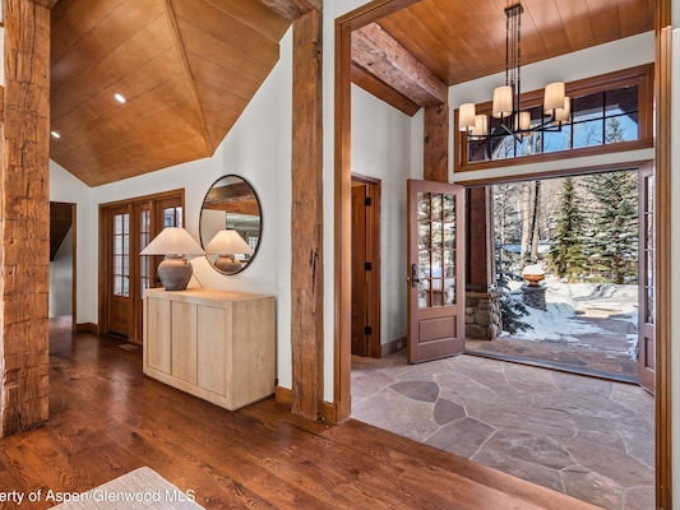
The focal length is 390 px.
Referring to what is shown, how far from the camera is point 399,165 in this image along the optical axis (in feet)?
15.7

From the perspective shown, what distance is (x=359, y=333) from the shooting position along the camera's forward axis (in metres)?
4.60

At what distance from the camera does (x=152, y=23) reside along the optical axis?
113 inches

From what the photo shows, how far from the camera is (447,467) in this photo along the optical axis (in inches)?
87.9

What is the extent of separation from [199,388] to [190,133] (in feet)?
8.15

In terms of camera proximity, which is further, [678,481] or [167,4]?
[167,4]

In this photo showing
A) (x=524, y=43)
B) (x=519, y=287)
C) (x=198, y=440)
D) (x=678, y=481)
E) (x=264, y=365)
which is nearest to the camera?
(x=678, y=481)

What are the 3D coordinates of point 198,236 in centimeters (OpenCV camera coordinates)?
(-157, -20, 420)

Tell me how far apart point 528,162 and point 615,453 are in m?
2.81

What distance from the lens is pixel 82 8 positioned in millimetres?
2927

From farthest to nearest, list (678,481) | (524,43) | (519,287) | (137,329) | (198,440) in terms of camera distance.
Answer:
(519,287), (137,329), (524,43), (198,440), (678,481)

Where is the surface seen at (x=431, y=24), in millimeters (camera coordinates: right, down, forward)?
(809, -2044, 3432)

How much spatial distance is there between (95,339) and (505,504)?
17.4 ft

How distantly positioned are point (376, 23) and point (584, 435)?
3592 millimetres

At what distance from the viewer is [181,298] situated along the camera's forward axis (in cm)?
330

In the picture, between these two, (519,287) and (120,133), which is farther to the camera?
(519,287)

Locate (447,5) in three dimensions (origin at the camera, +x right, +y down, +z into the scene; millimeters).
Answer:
(870, -2039, 3163)

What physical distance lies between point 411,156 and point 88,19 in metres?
3.58

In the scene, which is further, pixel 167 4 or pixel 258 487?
pixel 167 4

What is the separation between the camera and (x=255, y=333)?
3142 mm

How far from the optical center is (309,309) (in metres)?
2.78

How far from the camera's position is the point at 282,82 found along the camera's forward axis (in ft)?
9.96

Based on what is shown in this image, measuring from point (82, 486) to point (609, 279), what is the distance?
30.0 ft
